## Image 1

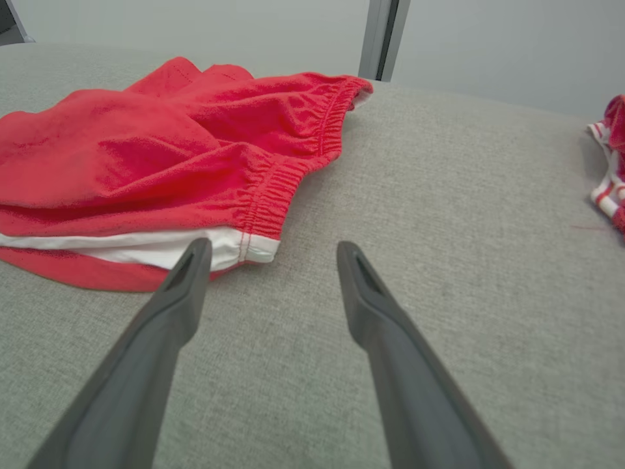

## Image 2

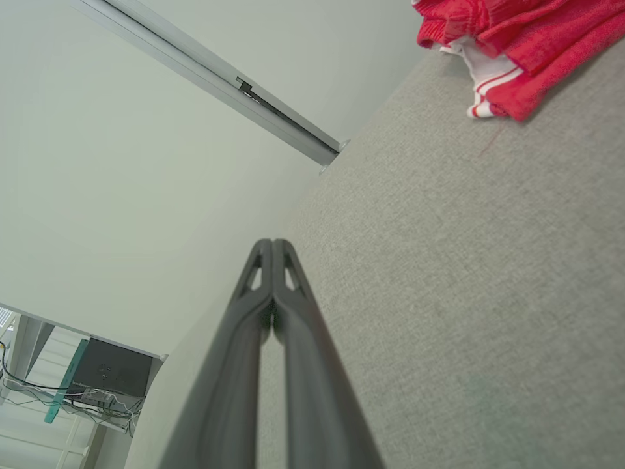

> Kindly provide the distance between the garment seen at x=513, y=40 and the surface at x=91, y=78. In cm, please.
67.3
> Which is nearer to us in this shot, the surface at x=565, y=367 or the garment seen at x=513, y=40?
surface at x=565, y=367
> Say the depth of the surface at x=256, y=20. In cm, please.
53.8
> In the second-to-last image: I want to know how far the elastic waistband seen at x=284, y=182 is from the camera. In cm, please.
15.1
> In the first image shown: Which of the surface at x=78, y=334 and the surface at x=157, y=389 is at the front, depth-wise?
surface at x=157, y=389
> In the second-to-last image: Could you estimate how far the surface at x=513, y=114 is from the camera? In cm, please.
32.3
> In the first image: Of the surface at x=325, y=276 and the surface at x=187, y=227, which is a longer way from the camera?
surface at x=325, y=276
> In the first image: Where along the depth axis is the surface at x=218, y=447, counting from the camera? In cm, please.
12.0
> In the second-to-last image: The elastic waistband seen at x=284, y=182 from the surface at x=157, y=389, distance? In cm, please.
10.7
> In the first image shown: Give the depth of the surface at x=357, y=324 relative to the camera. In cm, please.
8.7
